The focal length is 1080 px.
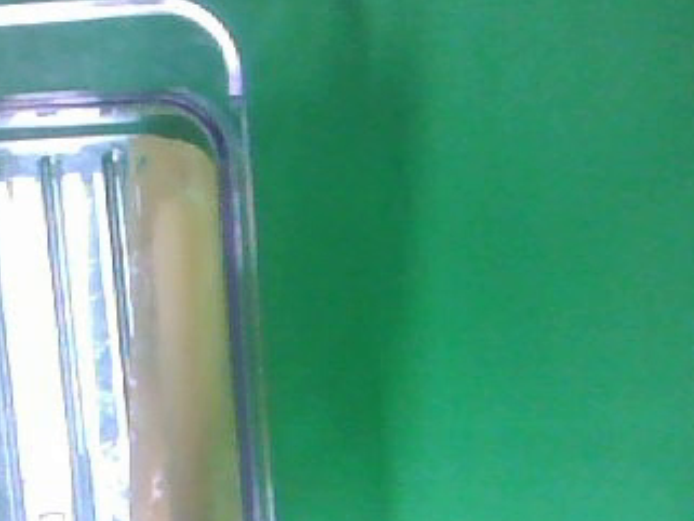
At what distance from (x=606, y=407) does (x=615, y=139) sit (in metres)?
0.047

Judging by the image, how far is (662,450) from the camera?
0.196 m

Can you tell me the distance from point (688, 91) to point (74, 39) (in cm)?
10.4

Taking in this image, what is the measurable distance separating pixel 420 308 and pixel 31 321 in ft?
0.231

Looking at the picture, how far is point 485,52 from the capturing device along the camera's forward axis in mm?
186

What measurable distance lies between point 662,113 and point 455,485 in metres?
0.074

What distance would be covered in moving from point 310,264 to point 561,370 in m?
0.048

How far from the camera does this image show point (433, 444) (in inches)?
7.75

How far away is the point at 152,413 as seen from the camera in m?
0.193

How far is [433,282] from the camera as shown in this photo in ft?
0.631

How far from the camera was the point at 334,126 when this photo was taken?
0.188 metres

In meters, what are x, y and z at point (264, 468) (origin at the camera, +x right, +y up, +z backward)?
(-0.014, -0.036, -0.187)

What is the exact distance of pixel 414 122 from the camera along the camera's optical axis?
18.8 cm

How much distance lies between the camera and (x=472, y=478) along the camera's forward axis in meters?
0.198

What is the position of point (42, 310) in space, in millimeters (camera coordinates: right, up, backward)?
(-55, -9, -192)

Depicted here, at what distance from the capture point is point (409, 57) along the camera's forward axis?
0.187 metres

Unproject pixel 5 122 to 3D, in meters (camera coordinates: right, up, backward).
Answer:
(-0.059, 0.024, -0.187)

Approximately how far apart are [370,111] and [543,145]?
1.19 inches
